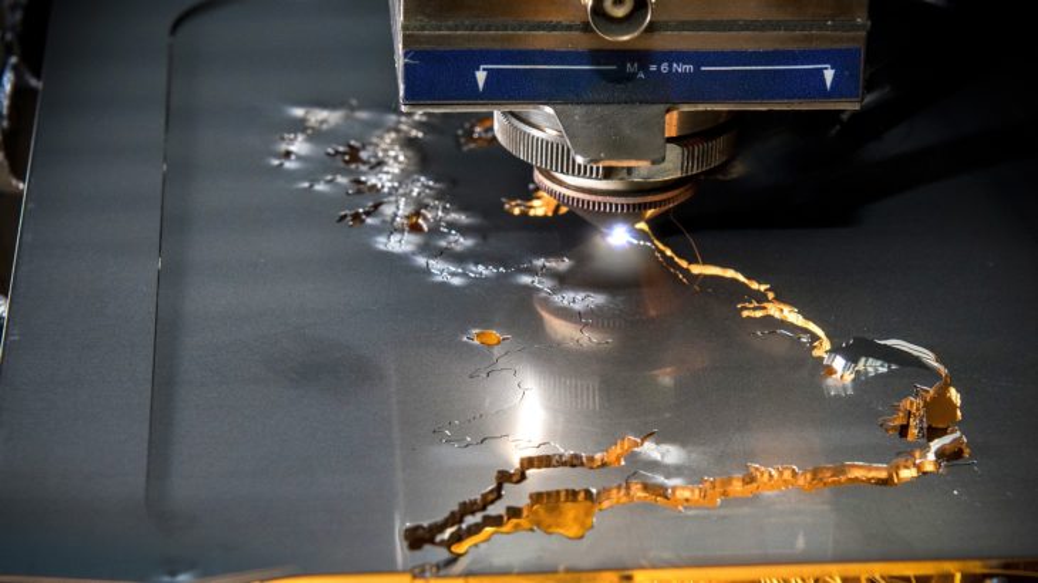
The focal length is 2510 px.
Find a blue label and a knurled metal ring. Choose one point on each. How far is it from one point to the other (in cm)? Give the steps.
Blue label: pixel (633, 74), depth ≈ 48.8 cm
Knurled metal ring: pixel (568, 165), depth ≈ 51.0 cm
Offset in the image plane ≈ 2.1 cm
Depth offset = 51.0 - 48.8 = 2.2 cm
Total distance = √(offset in the image plane² + depth offset²) = √(2.1² + 2.2²) = 3.0 cm
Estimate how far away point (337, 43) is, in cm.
61.4
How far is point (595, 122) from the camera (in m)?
0.491
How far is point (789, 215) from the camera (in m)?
0.543
